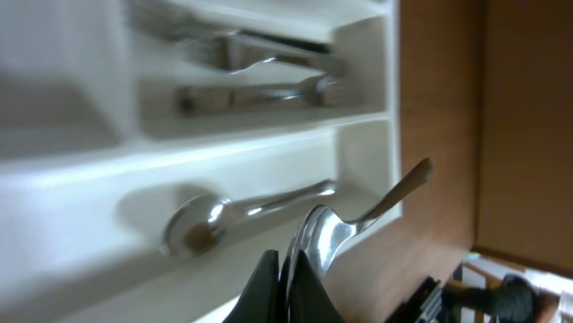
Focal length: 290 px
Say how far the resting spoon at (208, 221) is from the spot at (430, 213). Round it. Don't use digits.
forty-four centimetres
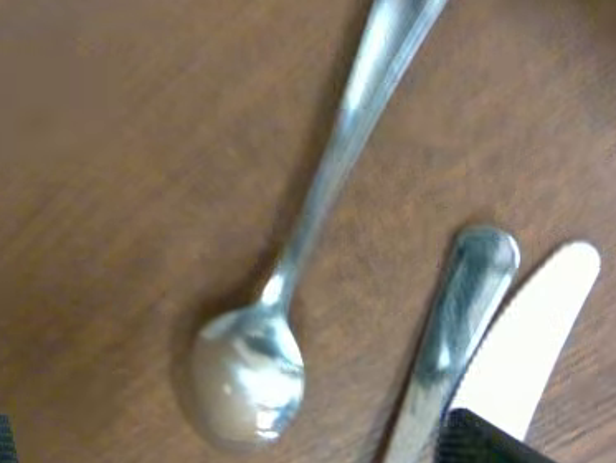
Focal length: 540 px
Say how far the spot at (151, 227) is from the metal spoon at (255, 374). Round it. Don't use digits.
seven centimetres
